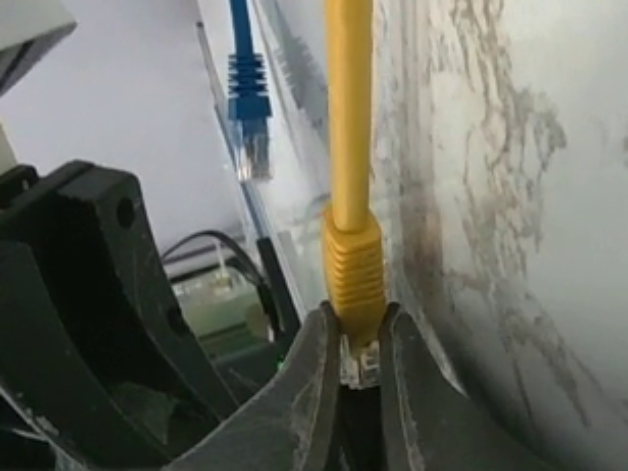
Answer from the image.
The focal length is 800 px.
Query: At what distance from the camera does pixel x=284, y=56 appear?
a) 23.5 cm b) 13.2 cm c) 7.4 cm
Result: a
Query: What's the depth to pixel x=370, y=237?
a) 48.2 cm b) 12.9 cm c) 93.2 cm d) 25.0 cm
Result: b
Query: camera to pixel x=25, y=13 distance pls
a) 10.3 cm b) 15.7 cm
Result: b
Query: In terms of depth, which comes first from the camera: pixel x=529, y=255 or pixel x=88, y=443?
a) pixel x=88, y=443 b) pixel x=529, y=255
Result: b
